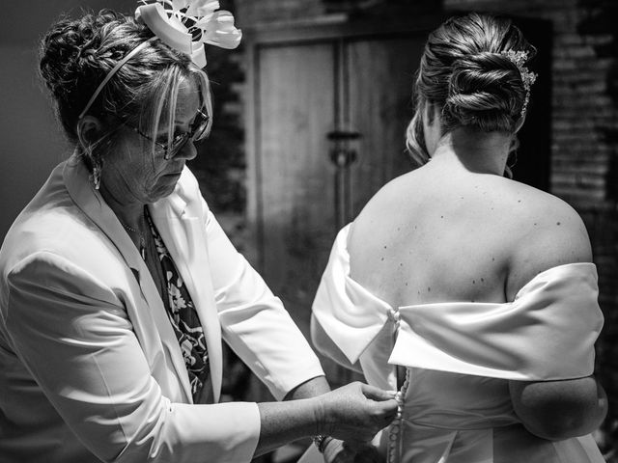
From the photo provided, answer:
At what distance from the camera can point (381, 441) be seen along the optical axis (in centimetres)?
179

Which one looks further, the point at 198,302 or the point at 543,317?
the point at 198,302

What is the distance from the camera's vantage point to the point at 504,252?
149 cm

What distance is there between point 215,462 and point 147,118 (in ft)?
2.19

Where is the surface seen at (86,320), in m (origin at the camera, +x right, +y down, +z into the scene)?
(-0.40, 0.16, 1.48)

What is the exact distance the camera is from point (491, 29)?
1.62m

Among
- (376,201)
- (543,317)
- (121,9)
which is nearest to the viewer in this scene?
(543,317)

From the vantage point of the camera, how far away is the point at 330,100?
4.04 meters

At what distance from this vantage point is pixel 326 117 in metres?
4.09

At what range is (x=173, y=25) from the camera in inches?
63.2

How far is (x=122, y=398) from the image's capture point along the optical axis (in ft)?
4.86

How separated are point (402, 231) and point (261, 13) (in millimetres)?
3667

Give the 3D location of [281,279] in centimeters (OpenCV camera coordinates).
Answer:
(-15, 26, 446)

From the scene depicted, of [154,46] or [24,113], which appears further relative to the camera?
[24,113]

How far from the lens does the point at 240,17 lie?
16.9 ft

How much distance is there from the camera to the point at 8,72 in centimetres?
206

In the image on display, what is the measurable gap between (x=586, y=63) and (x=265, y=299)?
7.96ft

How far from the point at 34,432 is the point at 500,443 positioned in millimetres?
921

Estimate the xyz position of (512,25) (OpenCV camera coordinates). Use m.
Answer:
(0.40, -0.41, 1.64)

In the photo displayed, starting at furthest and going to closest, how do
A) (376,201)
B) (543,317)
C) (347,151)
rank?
(347,151) > (376,201) > (543,317)

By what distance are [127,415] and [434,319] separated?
59 centimetres

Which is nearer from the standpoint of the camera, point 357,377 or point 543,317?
point 543,317

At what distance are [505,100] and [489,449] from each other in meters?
0.67
